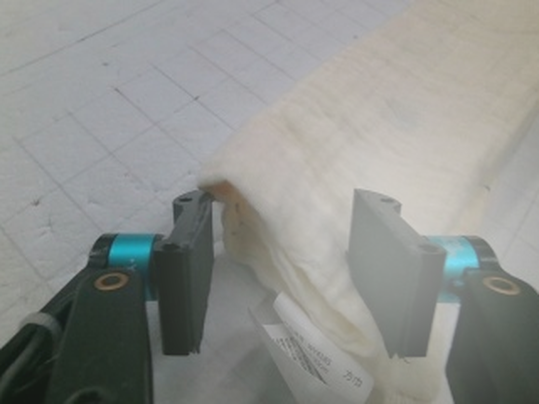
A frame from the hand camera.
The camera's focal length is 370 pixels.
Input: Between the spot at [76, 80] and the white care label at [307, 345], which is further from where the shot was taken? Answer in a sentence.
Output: It would be the spot at [76, 80].
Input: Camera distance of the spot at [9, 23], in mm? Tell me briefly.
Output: Around 148 mm.
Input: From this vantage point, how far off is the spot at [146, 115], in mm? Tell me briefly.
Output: 134 mm.
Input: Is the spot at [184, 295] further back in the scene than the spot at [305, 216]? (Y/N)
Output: N
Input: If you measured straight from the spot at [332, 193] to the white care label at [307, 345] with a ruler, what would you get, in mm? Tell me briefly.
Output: Roughly 41 mm in a straight line.
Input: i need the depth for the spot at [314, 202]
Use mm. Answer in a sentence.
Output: I'd say 99 mm.
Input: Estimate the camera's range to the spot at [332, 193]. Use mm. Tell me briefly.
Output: 102 mm.
